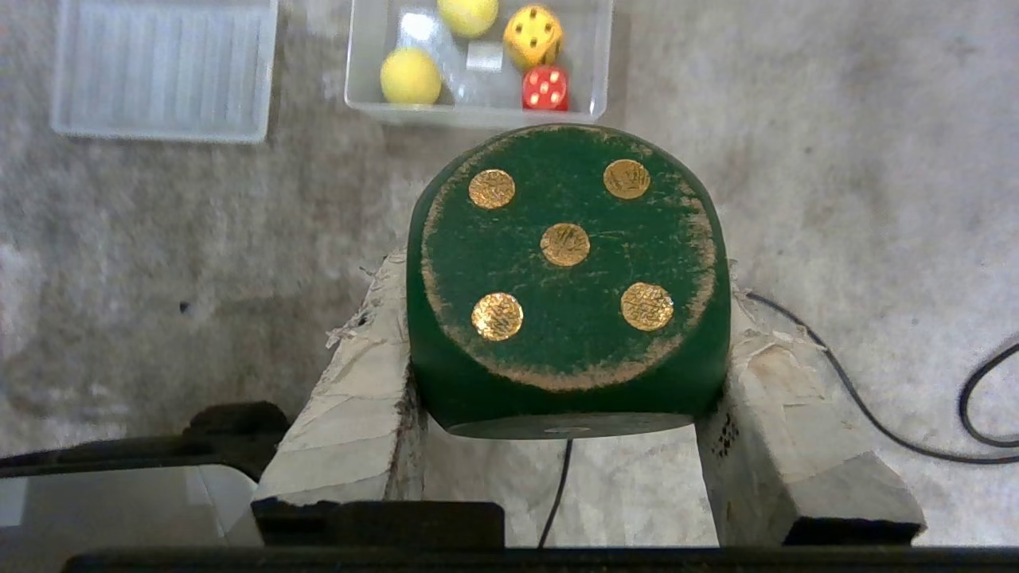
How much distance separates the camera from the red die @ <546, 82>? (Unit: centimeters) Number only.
52.7
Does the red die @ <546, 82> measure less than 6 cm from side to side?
Yes
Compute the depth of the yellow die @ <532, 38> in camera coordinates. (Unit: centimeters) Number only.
53.0
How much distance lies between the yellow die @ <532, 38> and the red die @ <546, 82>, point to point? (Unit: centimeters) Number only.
4.9
